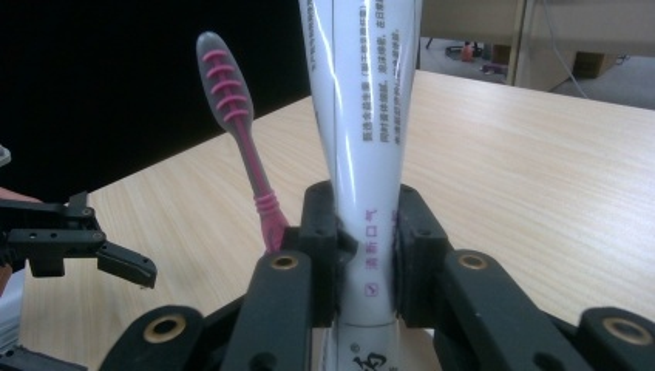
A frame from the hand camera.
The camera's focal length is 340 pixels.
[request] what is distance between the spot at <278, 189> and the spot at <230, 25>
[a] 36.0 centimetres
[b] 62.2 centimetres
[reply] a
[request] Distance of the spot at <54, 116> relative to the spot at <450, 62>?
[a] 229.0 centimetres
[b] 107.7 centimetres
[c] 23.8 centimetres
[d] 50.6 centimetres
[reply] a
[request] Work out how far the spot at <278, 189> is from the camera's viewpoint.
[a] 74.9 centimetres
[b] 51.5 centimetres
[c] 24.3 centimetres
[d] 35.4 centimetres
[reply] d
